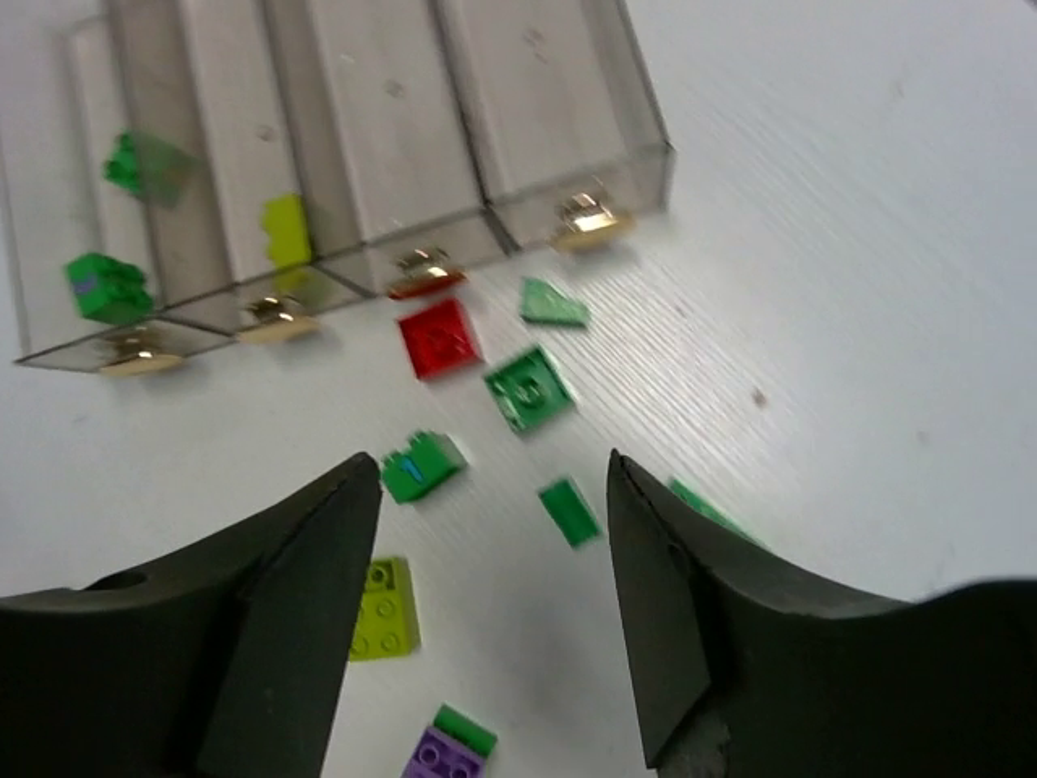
[request] Picture-wise, does getting the red lego near (438,333) to the dark green lego brick near (563,501) require moving it down or up?
[reply] down
[request] At a 6 cm opening, is the red lego near (438,333) narrow enough for the gripper fingers?
[reply] yes
